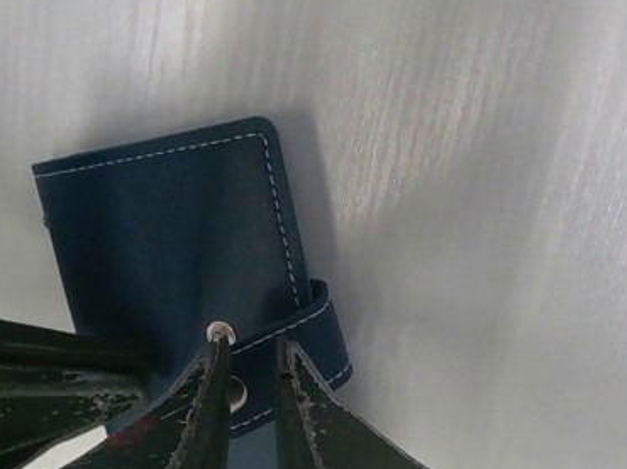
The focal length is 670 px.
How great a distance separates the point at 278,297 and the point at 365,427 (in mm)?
66

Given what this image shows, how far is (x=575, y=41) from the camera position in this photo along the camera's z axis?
13.8 centimetres

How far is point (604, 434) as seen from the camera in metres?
0.153

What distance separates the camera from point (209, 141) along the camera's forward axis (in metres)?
0.158

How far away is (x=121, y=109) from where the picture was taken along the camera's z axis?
0.180 metres

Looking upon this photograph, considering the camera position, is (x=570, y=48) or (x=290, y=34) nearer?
(x=570, y=48)

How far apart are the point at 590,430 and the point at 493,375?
0.024m

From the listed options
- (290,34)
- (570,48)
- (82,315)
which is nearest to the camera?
(570,48)

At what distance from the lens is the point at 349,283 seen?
167 millimetres

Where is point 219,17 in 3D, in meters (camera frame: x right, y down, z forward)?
(-0.023, -0.053, 0.164)

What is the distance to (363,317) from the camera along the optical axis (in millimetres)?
168

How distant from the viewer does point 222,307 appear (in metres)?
0.162

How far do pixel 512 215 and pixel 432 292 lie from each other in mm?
26

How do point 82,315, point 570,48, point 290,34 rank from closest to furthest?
point 570,48 → point 290,34 → point 82,315

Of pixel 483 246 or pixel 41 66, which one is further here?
pixel 41 66

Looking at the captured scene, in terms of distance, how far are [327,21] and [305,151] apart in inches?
1.20

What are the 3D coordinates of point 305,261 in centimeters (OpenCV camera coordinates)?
(-0.2, 0.7, 17.0)

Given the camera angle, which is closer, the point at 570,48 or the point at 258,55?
the point at 570,48

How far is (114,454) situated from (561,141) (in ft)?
0.357

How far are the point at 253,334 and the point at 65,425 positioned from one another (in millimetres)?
54

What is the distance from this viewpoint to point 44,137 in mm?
193

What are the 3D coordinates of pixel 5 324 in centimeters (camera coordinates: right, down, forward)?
(-7.2, 2.1, 14.9)

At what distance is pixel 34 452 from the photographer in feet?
0.528
